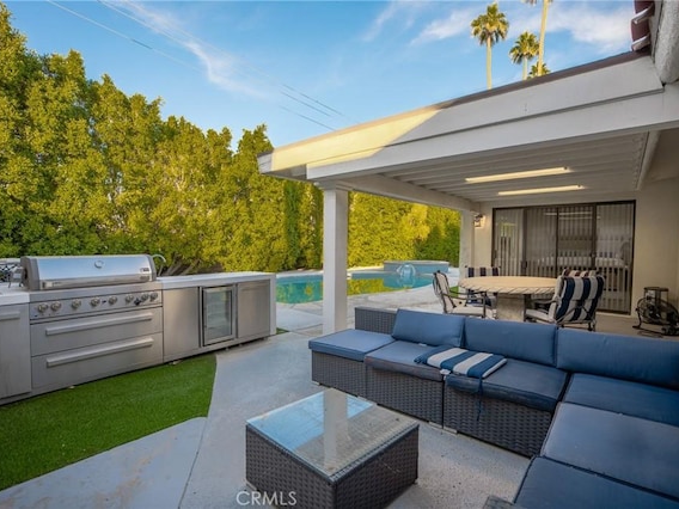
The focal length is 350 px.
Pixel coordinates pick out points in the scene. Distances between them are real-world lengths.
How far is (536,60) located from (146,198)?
68.8 feet

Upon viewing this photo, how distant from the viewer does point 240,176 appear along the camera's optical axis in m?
12.0

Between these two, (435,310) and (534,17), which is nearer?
(435,310)

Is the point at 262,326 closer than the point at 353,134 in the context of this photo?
No

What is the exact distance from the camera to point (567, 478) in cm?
164

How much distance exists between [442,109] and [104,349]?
4.69 meters

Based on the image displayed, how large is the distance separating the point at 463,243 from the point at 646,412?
26.2 ft

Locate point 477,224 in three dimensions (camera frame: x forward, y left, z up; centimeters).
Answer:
(994, -380, 84)

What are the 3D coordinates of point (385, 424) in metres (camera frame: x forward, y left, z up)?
(2.39, -0.31, -1.14)

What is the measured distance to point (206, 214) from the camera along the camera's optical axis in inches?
444

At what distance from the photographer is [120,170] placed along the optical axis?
9.72 meters

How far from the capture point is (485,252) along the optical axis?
10072 millimetres

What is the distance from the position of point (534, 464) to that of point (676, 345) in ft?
6.35

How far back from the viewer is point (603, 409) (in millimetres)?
2386

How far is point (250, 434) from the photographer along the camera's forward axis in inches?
88.1

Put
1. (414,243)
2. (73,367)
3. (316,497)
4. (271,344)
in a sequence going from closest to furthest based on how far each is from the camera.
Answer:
(316,497), (73,367), (271,344), (414,243)

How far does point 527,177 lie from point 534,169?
2.31ft

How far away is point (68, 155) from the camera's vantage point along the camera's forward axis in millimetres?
8718

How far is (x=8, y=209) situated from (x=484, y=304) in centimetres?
1037

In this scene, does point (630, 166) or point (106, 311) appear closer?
point (106, 311)

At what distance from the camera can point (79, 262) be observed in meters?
3.96

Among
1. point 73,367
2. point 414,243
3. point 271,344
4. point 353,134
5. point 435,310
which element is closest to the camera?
point 73,367

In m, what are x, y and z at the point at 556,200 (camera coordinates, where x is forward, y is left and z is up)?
(8.93, -5.33, 1.34)
